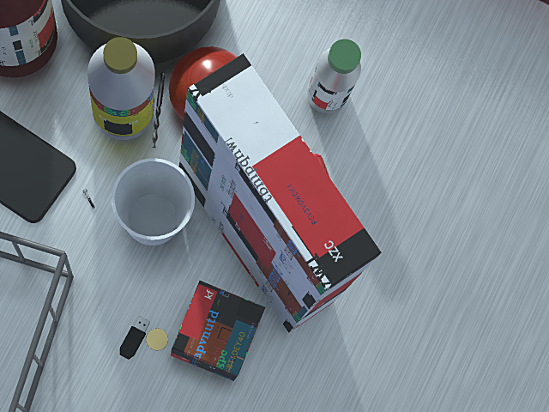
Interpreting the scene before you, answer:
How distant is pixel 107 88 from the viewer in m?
1.310

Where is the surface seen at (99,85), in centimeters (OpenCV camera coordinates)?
(-15.9, -10.9, 131.4)

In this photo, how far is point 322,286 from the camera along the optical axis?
1.143m

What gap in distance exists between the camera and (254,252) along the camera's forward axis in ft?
4.378

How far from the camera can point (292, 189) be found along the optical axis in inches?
45.38

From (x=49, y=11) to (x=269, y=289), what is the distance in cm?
33.5

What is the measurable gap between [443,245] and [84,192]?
14.33 inches

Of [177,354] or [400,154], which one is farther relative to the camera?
[400,154]

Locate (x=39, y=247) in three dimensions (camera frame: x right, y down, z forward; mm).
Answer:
(-210, 37, 1293)

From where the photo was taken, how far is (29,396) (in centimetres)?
138.8

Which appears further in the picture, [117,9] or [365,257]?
[117,9]

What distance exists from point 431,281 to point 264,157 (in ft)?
1.175

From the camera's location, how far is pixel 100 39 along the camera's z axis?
1413mm

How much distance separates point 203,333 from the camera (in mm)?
1345

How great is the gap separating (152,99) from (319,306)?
0.254 meters

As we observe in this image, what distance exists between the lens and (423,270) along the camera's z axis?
1.454m

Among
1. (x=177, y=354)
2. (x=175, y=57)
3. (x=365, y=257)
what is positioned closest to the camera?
(x=365, y=257)
